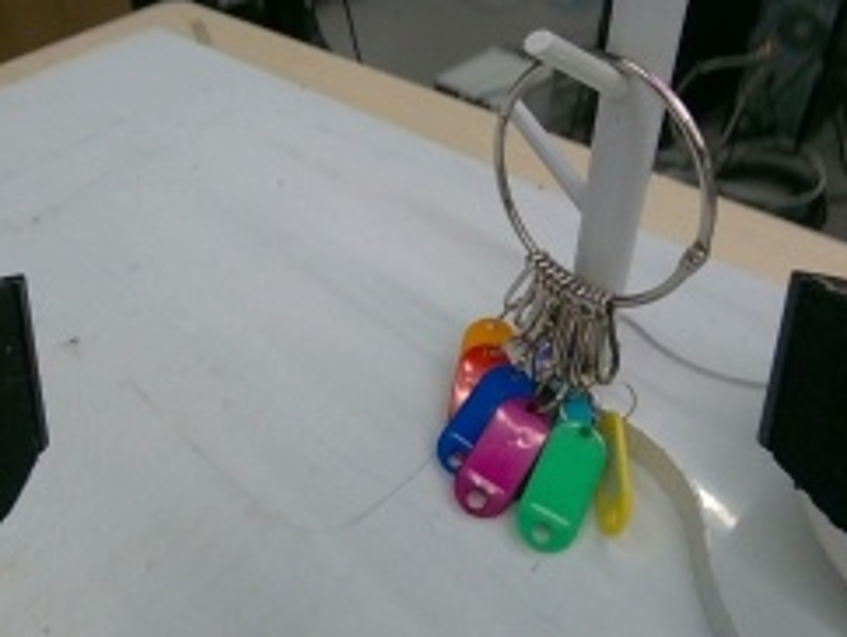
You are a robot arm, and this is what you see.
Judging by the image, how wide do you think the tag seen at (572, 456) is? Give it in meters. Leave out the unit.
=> 0.02
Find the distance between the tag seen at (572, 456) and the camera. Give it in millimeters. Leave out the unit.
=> 265
